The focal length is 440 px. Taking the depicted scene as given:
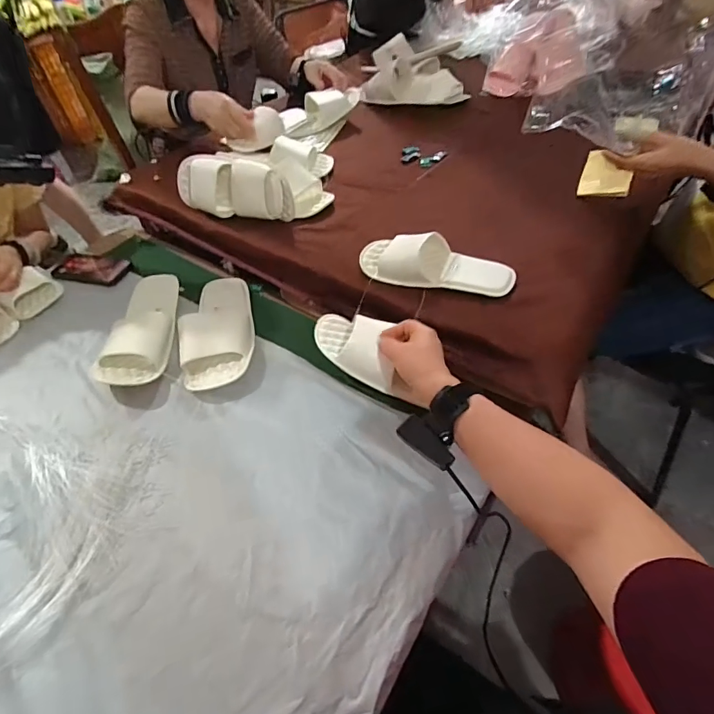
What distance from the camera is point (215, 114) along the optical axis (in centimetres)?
93.4

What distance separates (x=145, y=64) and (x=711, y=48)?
116.7 centimetres

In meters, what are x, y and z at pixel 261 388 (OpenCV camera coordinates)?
(-0.149, 0.049, 0.688)

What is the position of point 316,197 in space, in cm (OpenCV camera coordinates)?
(-7.8, -30.4, 83.9)

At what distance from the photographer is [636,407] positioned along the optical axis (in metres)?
1.34

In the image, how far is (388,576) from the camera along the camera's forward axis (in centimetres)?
50.0

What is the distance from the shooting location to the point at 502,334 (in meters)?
0.62

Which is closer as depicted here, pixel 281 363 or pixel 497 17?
pixel 281 363

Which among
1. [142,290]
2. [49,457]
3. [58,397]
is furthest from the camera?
[142,290]

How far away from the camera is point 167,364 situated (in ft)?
2.35

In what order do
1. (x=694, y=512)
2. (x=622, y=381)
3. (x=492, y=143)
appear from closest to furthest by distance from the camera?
(x=492, y=143)
(x=694, y=512)
(x=622, y=381)

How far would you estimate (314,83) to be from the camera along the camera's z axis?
1.07 metres

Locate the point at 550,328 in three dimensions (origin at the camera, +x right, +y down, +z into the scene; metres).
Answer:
(0.256, -0.038, 0.581)

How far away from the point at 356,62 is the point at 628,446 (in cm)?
144.2

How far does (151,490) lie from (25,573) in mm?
158

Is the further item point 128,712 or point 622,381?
point 622,381

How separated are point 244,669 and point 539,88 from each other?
1278 millimetres

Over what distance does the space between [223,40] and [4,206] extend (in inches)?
28.31

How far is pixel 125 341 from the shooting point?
71.3 centimetres

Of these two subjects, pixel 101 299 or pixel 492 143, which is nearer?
pixel 101 299

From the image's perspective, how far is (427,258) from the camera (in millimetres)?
652

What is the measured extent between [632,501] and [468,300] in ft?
1.16

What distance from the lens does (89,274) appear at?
0.89 metres
